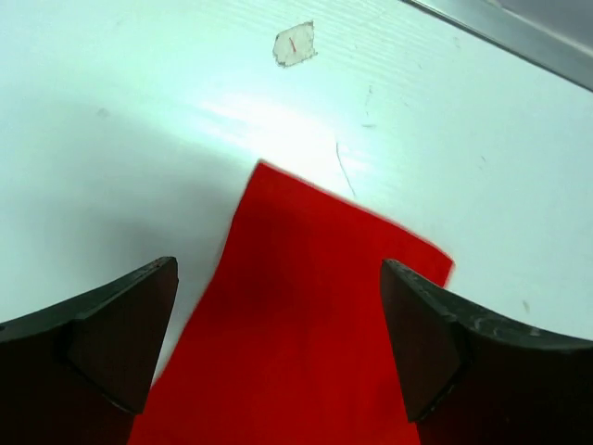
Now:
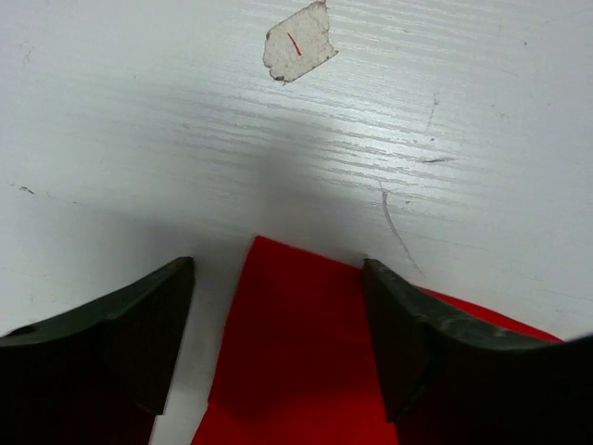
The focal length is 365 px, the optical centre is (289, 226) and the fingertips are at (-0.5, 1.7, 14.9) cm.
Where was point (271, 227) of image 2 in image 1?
[269, 156]
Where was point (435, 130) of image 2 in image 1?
[367, 108]
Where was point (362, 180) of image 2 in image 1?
[325, 133]
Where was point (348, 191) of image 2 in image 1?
[317, 139]
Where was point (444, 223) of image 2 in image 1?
[370, 165]
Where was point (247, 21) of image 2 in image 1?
[265, 26]
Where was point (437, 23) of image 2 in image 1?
[373, 46]
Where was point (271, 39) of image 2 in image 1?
[279, 39]
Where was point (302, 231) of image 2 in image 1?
[288, 161]
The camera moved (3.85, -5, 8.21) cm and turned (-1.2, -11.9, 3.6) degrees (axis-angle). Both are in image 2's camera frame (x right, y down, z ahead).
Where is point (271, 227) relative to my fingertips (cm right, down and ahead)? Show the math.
In image 1: (269, 156)
Lens distortion: small
Without the rotation = (269, 156) rotated by (1.2, 11.9, -3.6) degrees = (341, 146)
Disparity in y = 146 - 227 = -81 px
Pixels from centre = 146 - 226 = -80 px
Depth = (focal length · move down - pixels from centre · move ahead) / disparity = (365 · (-5) - (-80) · 8.21) / (-81) = (-1825 - (-656.8)) / (-81) = -1168.2 / (-81) = 14.4 cm
Right of the camera = (x - centre x) · depth / focal length = (271 - 289) · 14.4 / 365 = -0.7 cm
Down from the camera = (y - centre y) · depth / focal length = (227 - 226) · 14.4 / 365 = 0.0 cm
From the fingertips = (right, down, depth) - fingertips = (-0.7, 0.0, 14.4) - (-0.5, 1.7, 14.9) = (-0.2, -1.7, -0.5) cm
Is that point where the fingertips would close? maybe
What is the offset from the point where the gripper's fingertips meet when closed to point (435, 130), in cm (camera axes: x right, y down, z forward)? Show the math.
In image 1: (367, 108)
Lens distortion: small
Without the rotation = (367, 108) rotated by (1.2, 11.9, -3.6) degrees = (443, 84)
Disparity in y = 84 - 130 = -46 px
Pixels from centre = 84 - 226 = -142 px
Depth = (focal length · move down - pixels from centre · move ahead) / disparity = (365 · (-5) - (-142) · 8.21) / (-46) = (-1825 - (-1165.82)) / (-46) = -659.18 / (-46) = 14.3 cm
Right of the camera = (x - centre x) · depth / focal length = (435 - 289) · 14.3 / 365 = 5.7 cm
Down from the camera = (y - centre y) · depth / focal length = (130 - 226) · 14.3 / 365 = -3.8 cm
From the fingertips = (right, down, depth) - fingertips = (5.7, -3.8, 14.3) - (-0.5, 1.7, 14.9) = (6.2, -5.5, -0.6) cm
Is that point where the fingertips would close? no
